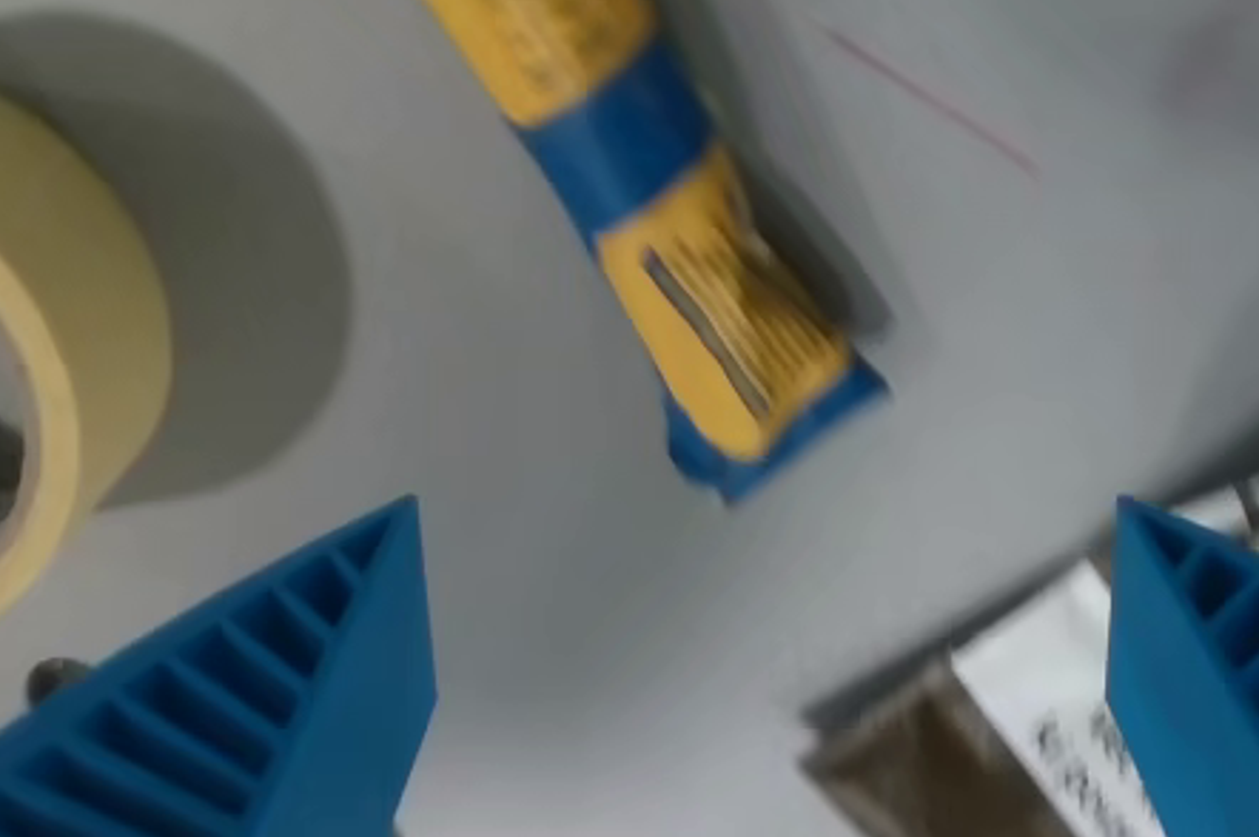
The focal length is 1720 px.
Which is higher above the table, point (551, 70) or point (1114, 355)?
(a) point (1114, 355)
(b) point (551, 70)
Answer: (b)
